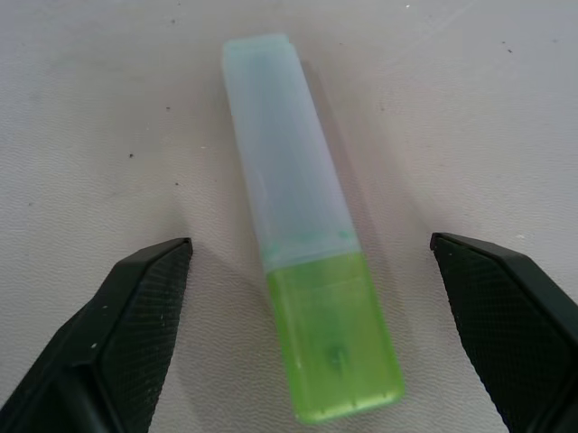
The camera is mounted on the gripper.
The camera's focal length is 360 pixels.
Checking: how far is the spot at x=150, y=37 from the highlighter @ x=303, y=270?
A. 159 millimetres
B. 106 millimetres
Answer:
B.
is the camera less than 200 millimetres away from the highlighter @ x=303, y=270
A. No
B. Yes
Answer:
B.
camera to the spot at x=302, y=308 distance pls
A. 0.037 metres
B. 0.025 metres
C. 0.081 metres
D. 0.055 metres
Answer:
C.
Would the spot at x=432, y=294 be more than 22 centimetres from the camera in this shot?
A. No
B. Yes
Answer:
A.
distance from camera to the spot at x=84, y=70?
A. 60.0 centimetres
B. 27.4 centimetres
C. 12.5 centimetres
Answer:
C.
